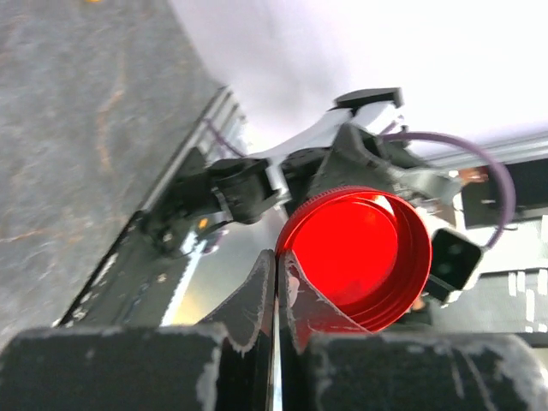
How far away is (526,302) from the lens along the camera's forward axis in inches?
134.84

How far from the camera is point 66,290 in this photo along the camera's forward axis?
14.91 inches

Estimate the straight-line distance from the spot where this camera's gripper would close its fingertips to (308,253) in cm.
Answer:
1.4

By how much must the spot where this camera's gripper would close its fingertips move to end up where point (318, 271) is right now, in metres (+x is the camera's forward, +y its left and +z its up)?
(0.007, -0.018, -0.009)

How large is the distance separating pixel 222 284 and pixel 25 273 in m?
0.33

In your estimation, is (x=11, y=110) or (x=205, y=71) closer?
(x=11, y=110)

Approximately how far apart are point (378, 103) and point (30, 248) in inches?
18.99

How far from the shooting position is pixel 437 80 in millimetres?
679

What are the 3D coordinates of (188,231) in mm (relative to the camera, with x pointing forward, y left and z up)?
(565, 129, -40)

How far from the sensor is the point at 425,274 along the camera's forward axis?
15.2cm

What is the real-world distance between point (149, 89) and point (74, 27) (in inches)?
4.89

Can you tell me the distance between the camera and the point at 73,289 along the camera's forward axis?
0.39m

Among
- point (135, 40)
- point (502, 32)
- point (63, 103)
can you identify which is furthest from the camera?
point (502, 32)

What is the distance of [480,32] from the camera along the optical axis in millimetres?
611

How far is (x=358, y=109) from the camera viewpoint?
578mm

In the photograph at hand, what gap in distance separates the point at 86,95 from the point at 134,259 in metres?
0.21

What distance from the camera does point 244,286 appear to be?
0.10 meters

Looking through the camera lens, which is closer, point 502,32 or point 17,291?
point 17,291

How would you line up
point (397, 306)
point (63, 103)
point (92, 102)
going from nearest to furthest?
point (397, 306) → point (63, 103) → point (92, 102)

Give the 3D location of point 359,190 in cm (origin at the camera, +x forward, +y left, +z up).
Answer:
(14.3, -3.3, 0.6)

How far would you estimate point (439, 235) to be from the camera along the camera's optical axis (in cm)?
30.8

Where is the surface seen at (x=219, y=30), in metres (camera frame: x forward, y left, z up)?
(0.687, 0.100, 0.325)

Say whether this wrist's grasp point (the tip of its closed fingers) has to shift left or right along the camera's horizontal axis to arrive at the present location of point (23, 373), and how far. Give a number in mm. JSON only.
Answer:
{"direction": "left", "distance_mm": 22}

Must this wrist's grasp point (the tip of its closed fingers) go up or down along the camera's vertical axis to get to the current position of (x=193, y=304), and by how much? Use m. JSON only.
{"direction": "down", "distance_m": 0.129}

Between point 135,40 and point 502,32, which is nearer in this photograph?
point 135,40

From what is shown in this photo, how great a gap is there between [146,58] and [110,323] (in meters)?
0.38

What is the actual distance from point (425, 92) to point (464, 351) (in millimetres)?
756
